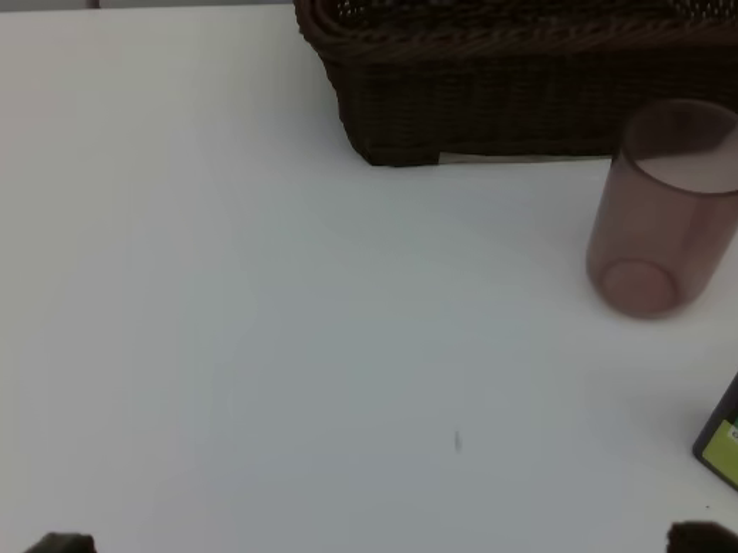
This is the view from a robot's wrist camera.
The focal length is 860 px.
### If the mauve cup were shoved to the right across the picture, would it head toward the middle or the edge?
the edge

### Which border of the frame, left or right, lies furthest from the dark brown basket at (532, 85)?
left

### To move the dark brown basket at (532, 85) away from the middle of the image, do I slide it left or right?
right

